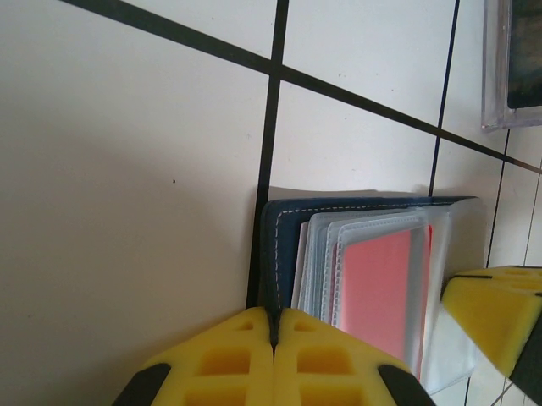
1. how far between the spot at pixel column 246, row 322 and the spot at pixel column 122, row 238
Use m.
0.036 meters
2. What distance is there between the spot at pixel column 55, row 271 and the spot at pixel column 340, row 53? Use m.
0.097 meters
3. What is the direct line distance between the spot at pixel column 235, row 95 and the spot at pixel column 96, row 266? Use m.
0.050 meters
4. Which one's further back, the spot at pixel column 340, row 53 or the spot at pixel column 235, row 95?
The spot at pixel column 340, row 53
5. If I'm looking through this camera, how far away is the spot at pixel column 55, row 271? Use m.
0.063 meters
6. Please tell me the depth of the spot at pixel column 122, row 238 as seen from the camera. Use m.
0.070 meters
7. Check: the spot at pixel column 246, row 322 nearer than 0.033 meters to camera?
No
